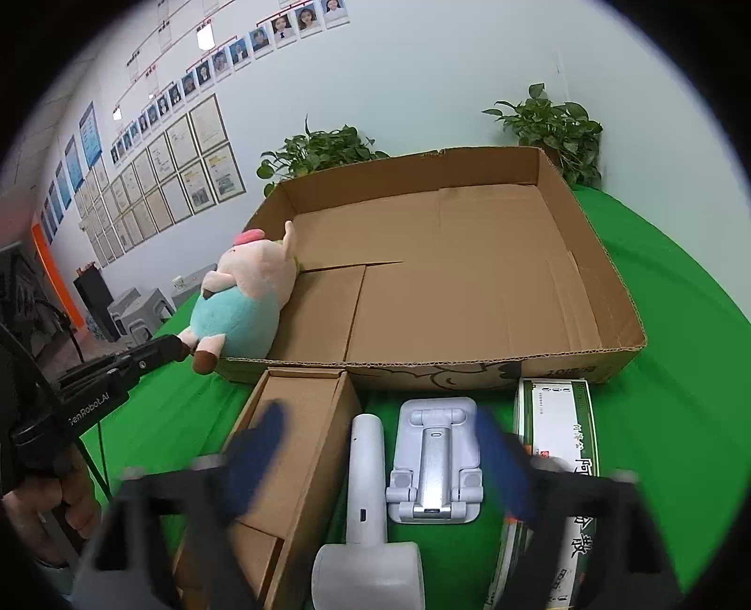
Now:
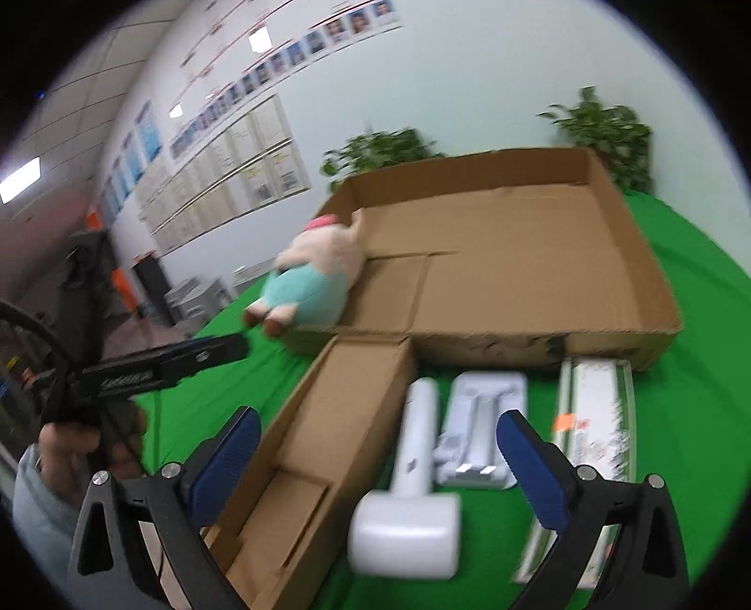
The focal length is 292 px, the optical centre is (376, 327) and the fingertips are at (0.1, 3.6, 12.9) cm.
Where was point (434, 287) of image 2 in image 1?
[373, 302]
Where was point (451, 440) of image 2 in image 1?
[404, 477]
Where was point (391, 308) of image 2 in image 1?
[327, 328]
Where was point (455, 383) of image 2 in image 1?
[402, 411]
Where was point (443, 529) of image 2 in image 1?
[405, 578]
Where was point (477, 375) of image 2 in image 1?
[426, 402]
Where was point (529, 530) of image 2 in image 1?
[496, 562]
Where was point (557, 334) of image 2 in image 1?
[512, 359]
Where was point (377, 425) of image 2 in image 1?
[322, 467]
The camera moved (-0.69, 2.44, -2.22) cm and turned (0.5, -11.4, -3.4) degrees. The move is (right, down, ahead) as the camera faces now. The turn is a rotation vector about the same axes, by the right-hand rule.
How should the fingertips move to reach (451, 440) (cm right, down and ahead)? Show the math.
Match in image 1: (404, 477)
Lens distortion: too large to triangulate
Estimated depth ≈ 19.2 cm
Right of the camera ≈ 5.3 cm
Down from the camera ≈ 8.1 cm
From the fingertips = (right, down, depth) - fingertips = (5.3, 8.1, 19.2) - (0.1, 3.6, 12.9) = (5.2, 4.5, 6.3) cm
Between the fingers? no
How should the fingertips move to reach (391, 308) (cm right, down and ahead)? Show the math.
Match in image 1: (327, 328)
Lens distortion: small
Without the rotation = (327, 328) rotated by (-0.5, 11.4, 3.4) degrees = (385, 329)
Disparity in y = 329 - 308 = 21 px
Pixels from centre = 329 - 327 = 2 px
Depth = (focal length × move down - pixels from centre × move ahead) / disparity = (292 × 2.44 - 2 × (-2.22)) / 21 = (712.48 - (-4.44)) / 21 = 716.92 / 21 = 34.1 cm
Right of the camera = (x - centre x) × depth / focal length = (391 - 376) × 34.1 / 292 = 1.8 cm
Down from the camera = (y - centre y) × depth / focal length = (308 - 327) × 34.1 / 292 = -2.2 cm
From the fingertips = (right, down, depth) - fingertips = (1.8, -2.2, 34.1) - (0.1, 3.6, 12.9) = (1.7, -5.8, 21.2) cm
Between the fingers? no
